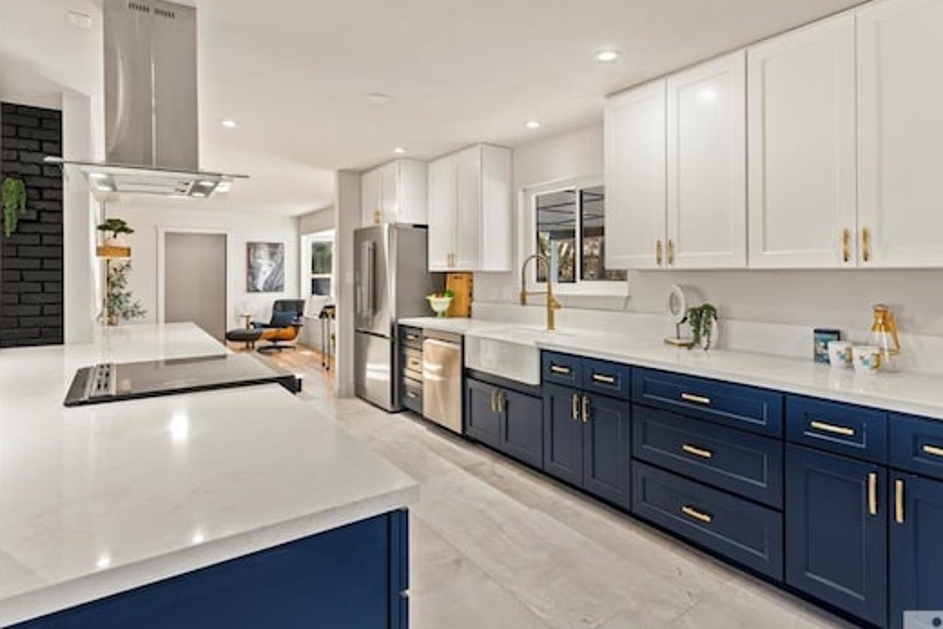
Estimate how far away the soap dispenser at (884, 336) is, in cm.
231.8
